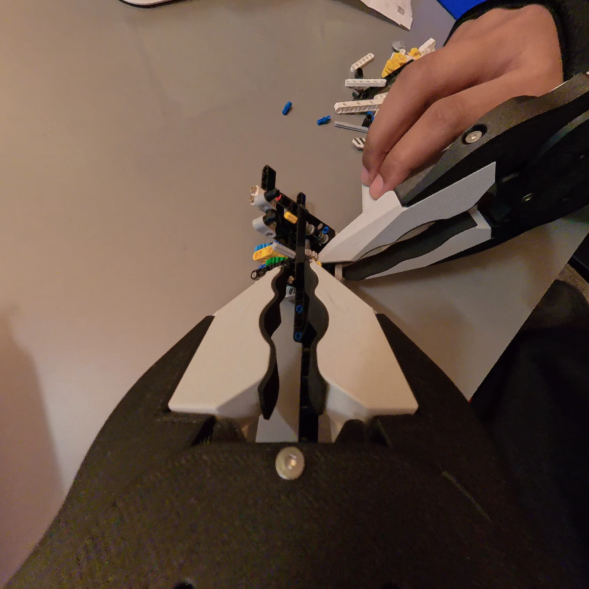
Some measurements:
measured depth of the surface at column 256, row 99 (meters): 0.27
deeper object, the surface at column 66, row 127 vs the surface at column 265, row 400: surface at column 66, row 127
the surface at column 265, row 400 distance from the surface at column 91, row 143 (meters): 0.27
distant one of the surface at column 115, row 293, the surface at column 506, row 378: surface at column 506, row 378
